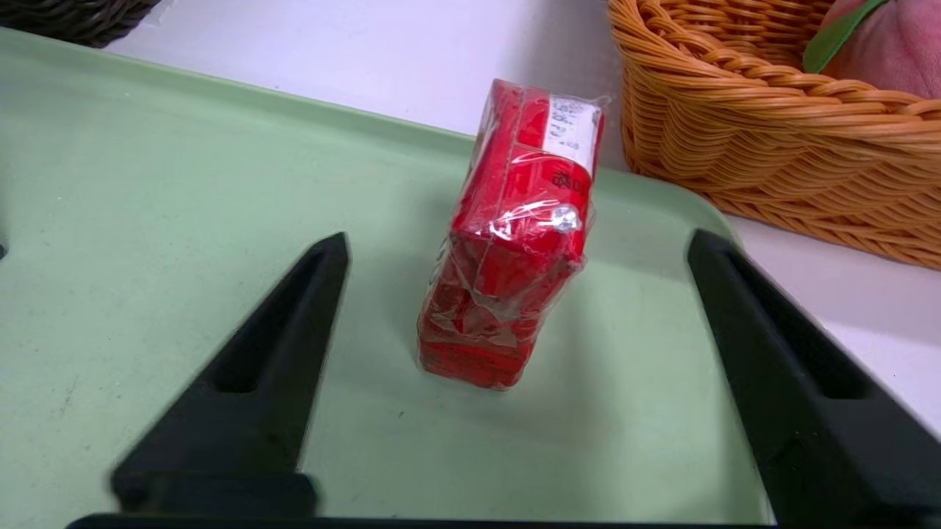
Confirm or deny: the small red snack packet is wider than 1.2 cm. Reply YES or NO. YES.
